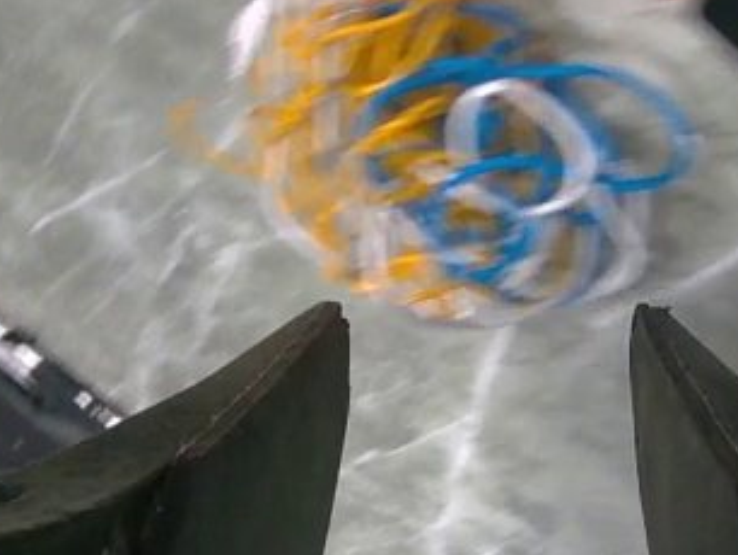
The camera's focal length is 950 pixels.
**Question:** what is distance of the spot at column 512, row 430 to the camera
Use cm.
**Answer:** That's 21.1 centimeters.

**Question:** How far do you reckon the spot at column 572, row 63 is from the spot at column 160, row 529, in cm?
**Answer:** They're about 12.9 centimeters apart.

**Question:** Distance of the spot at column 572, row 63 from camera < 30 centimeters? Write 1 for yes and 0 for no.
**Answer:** 1

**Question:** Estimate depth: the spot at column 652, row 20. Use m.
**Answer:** 0.167 meters or so.

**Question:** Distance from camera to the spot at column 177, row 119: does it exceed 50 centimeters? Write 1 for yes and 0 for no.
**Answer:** 0

